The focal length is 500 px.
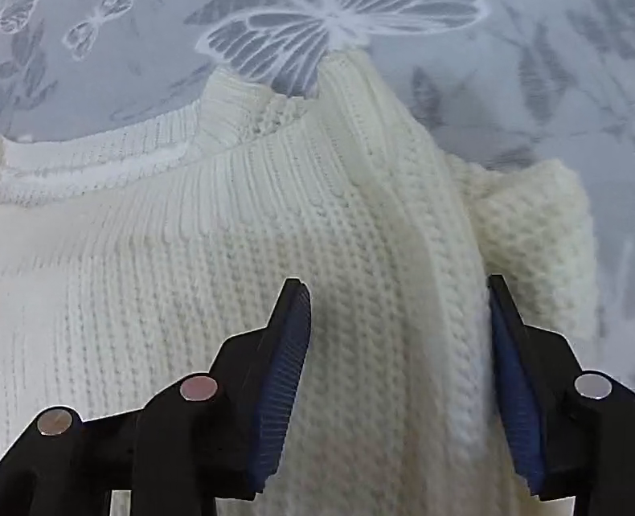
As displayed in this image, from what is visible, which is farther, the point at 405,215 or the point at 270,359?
the point at 405,215

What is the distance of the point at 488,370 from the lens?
0.10 metres

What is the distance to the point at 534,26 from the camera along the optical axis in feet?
0.54

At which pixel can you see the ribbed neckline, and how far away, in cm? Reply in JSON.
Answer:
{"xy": [165, 161], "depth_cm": 20.2}

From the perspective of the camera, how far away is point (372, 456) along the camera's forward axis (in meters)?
0.12

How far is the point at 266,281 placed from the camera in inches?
5.68

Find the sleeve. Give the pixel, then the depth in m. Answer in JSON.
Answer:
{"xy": [414, 210], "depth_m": 0.119}

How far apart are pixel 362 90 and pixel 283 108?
48 mm

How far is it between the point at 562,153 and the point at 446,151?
0.04 m

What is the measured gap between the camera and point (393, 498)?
11.1 cm

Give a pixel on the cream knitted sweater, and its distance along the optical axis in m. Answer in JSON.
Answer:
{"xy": [133, 274], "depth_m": 0.164}

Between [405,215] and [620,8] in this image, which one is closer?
[405,215]

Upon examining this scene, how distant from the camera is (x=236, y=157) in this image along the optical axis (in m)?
0.17

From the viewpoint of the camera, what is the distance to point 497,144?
15.6cm

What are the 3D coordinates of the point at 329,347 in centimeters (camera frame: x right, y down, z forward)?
(0.3, 2.3, 12.9)

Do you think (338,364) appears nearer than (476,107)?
Yes

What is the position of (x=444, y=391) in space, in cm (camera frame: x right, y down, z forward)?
(2.7, 3.0, 10.5)

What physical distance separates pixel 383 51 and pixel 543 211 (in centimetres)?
10.5

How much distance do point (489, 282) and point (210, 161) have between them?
0.11 m

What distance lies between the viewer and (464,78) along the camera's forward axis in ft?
0.55
